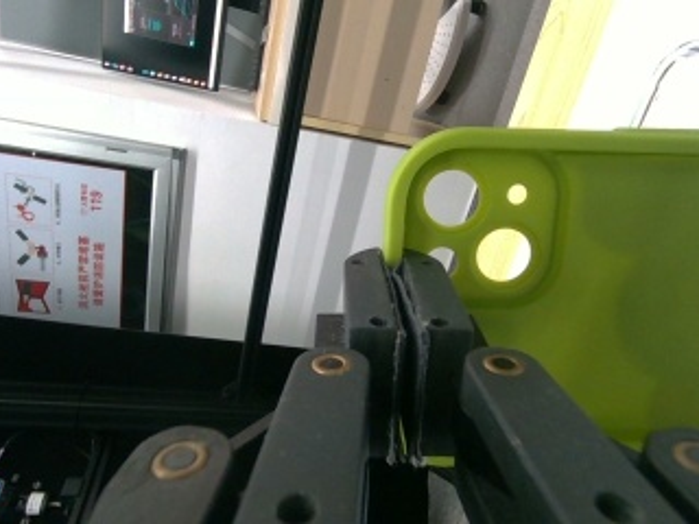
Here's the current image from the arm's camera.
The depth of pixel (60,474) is 1034 millimetres.
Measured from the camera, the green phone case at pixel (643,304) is 98 millimetres away.
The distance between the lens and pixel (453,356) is 74 millimetres.
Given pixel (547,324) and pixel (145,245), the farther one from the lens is pixel (145,245).
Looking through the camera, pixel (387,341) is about 77 millimetres away.
